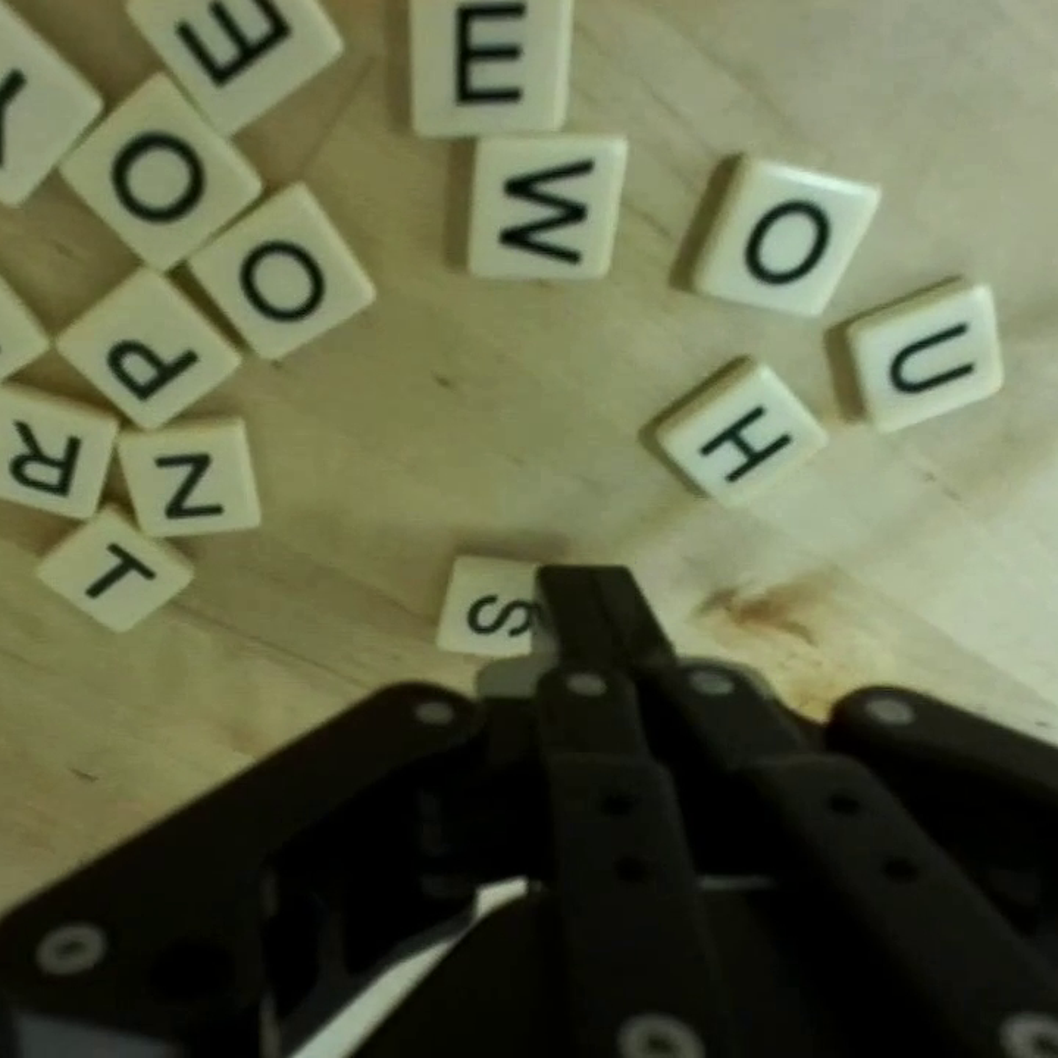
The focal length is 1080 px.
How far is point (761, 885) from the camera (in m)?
0.098
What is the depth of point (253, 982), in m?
0.087
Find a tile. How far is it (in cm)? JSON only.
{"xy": [797, 210], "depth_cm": 13.8}
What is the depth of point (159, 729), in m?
0.199
